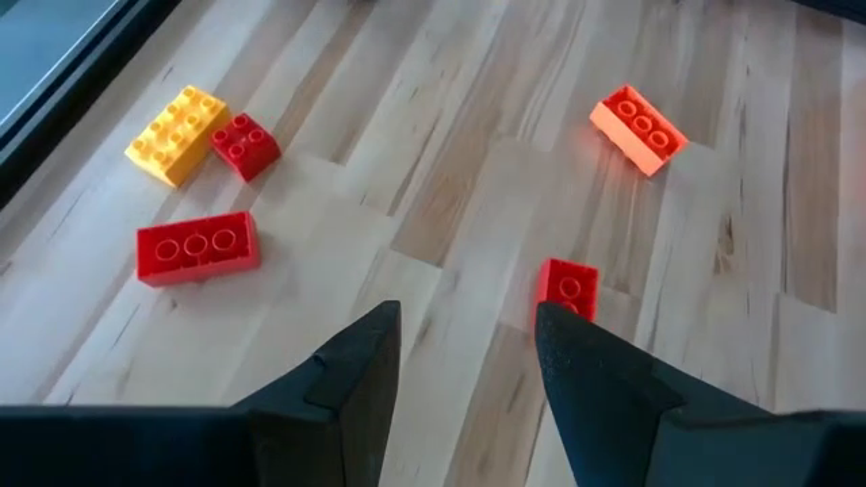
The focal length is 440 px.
**Question:** Which piece, left or right, would the yellow-orange block at pixel (x=167, y=150) land in if the picture were sliced top to bottom at a point between the small red block at pixel (x=566, y=277) and the yellow-orange block at pixel (x=167, y=150)?
**Answer:** Left

**Question:** If motion from the yellow-orange block at pixel (x=167, y=150)'s position to the small red block at pixel (x=566, y=277)'s position continued one more equal step, would it end up to the right or left of the small red block at pixel (x=566, y=277)?
**Answer:** Right

